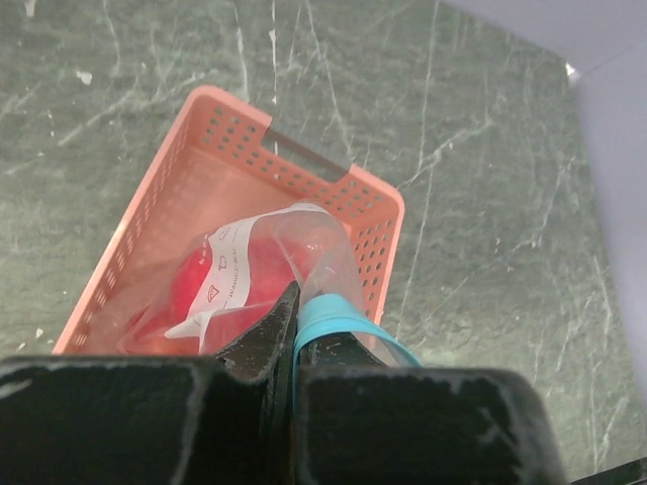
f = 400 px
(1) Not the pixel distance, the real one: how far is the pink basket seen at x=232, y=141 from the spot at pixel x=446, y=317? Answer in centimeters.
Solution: 31.4 cm
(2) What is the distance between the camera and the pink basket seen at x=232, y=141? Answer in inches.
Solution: 13.9 in
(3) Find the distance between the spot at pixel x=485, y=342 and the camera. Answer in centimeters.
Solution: 49.3 cm
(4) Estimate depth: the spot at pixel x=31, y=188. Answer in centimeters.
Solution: 31.0 cm
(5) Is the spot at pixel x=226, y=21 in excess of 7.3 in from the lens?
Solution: yes
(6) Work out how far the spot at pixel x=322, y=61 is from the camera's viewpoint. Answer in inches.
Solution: 18.8 in
